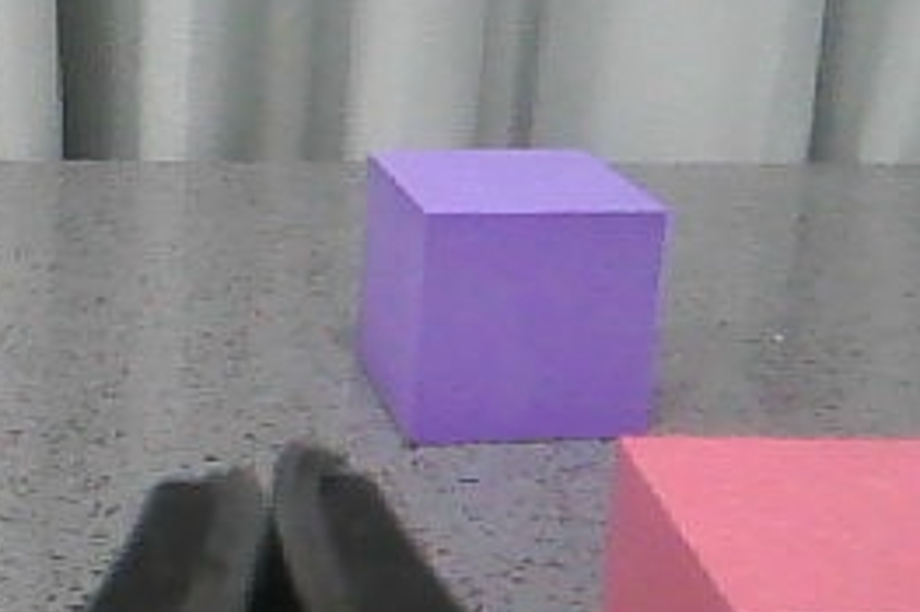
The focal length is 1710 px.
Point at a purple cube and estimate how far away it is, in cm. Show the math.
Position in the image: (508, 323)
Endpoints: (362, 297), (659, 297)
Span in pixels = 659 - 362 = 297 px
True span ≈ 7.9 cm
Depth = focal length * true span / span in pixels = 1710 * 7.9 / 297 = 45.5 cm
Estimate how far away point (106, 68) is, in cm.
68.3
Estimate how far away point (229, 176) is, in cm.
65.2
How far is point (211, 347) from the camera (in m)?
0.48
